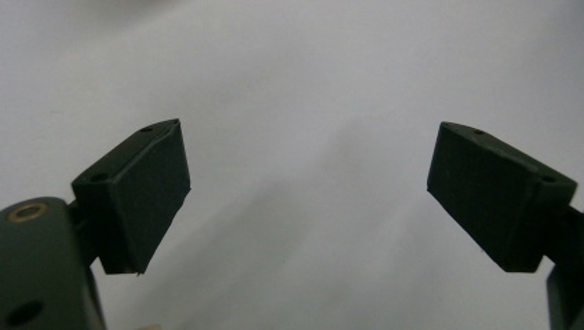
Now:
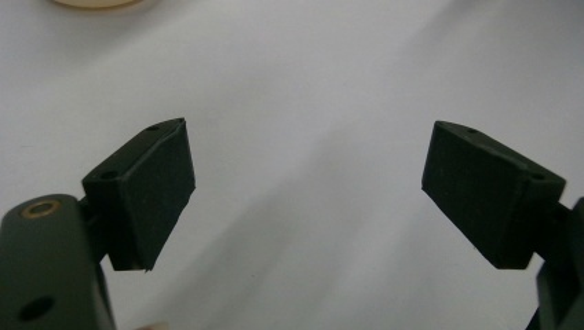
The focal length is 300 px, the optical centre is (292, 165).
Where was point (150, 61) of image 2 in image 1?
[184, 31]
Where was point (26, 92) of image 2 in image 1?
[57, 56]
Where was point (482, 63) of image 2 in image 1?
[535, 56]
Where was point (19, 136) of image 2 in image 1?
[49, 100]
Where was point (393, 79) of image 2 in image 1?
[438, 66]
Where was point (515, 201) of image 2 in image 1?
on the gripper
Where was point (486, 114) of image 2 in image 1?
[537, 111]
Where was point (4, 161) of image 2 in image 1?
[34, 124]
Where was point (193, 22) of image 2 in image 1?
out of view
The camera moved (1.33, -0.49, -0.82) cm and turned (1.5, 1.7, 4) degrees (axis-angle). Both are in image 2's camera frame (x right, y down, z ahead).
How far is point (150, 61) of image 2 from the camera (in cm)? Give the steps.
Same point in image 1: (184, 31)
Lens distortion: small
Without the rotation = (184, 31) rotated by (-1.5, -1.7, -4) degrees = (166, 47)
Shift in x = 166 − 150 = 16 px
Pixels from centre = 166 − 292 = -126 px
Depth = (focal length × move right − pixels from centre × move ahead) / shift = (300 × 1.33 − (-126) × (-0.82)) / 16 = (399 − 103.32) / 16 = 295.68 / 16 = 18.5 cm
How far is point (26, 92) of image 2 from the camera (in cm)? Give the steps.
Same point in image 1: (57, 56)
Lens distortion: small
Without the rotation = (57, 56) rotated by (-1.5, -1.7, -4) degrees = (37, 79)
Shift in y = 79 − 92 = -13 px
Pixels from centre = 79 − 165 = -86 px
Depth = (focal length × move down − pixels from centre × move ahead) / shift = (300 × (-0.49) − (-86) × (-0.82)) / (-13) = (-147 − 70.52) / (-13) = -217.52 / (-13) = 16.7 cm
